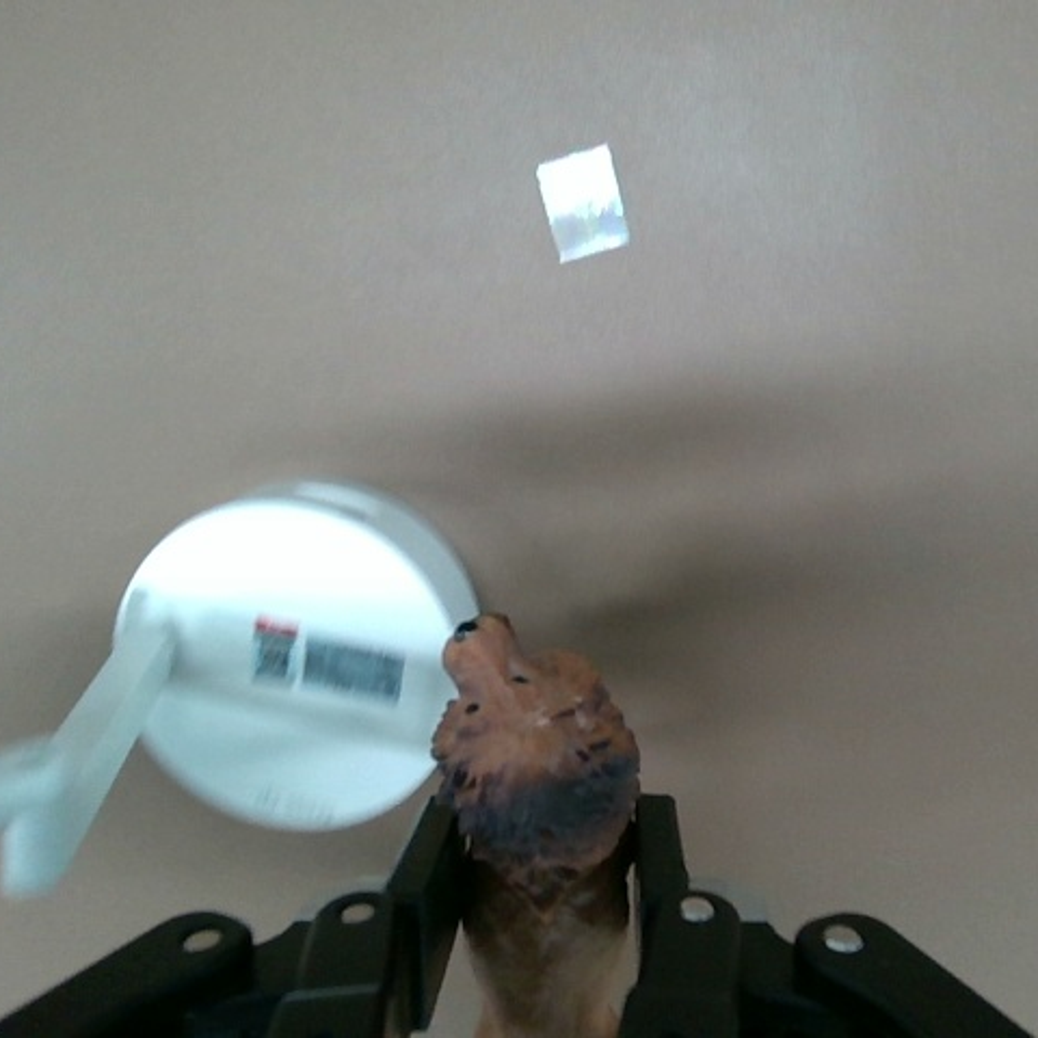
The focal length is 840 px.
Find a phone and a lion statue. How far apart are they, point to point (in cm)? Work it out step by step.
Phone: pixel (582, 204), depth: about 26.8 cm
Lion statue: pixel (535, 757), depth: about 14.6 cm
Gap in the image plane: about 14.4 cm
Depth gap = 26.8 - 14.6 = 12.2 cm
Total distance = sqrt(gap in the image plane^2 + depth gap^2) = sqrt(14.4^2 + 12.2^2) = 18.9 cm
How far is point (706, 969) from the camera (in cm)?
10.2
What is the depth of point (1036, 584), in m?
0.296
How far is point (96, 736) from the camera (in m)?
0.218
